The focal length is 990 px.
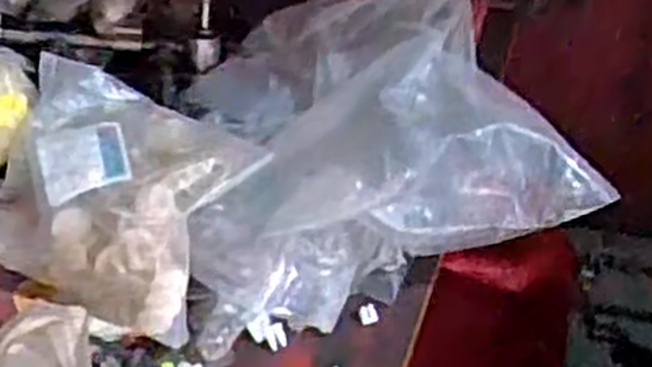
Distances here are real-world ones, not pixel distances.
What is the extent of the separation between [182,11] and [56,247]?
0.245 m

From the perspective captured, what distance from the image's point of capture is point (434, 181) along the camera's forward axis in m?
0.591

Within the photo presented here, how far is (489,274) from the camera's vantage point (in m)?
1.100

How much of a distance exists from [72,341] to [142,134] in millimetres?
156

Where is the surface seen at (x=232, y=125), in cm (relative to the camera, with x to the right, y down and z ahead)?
(-6.3, -3.9, 67.5)

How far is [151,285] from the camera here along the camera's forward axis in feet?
1.991

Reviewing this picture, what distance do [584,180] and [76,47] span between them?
0.357 meters

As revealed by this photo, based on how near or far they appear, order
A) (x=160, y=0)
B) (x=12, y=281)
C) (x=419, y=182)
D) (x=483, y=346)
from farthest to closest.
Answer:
(x=483, y=346)
(x=160, y=0)
(x=12, y=281)
(x=419, y=182)

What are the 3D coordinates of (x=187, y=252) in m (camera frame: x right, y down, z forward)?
(-0.084, 0.042, 0.608)

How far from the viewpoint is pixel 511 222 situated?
61.3cm

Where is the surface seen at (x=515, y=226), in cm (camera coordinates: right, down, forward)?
(11.7, 2.6, 61.2)

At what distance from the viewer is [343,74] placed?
65.4 centimetres

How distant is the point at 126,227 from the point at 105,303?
0.174 ft

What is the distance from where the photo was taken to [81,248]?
59.3 cm

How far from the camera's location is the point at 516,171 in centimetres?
60.7

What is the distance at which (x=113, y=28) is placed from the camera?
0.699 metres

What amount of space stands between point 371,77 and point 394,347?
6.82 inches

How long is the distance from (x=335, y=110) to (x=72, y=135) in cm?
16.6

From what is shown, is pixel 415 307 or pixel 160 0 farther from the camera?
pixel 160 0

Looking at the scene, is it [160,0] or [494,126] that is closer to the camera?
[494,126]

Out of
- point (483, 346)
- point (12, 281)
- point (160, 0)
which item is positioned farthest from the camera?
point (483, 346)

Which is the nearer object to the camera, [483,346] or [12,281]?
[12,281]

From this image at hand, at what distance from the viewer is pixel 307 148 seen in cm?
64.2
